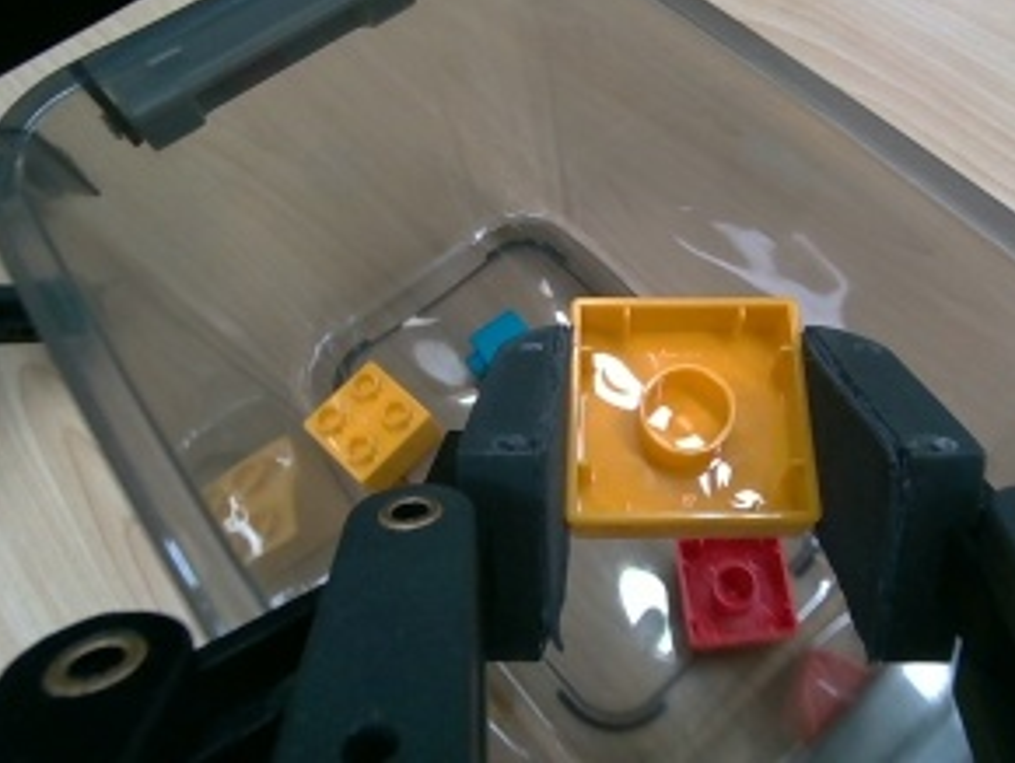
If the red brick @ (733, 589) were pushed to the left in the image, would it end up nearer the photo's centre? yes
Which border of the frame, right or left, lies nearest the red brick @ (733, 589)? right
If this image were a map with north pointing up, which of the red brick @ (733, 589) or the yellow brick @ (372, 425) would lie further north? the yellow brick
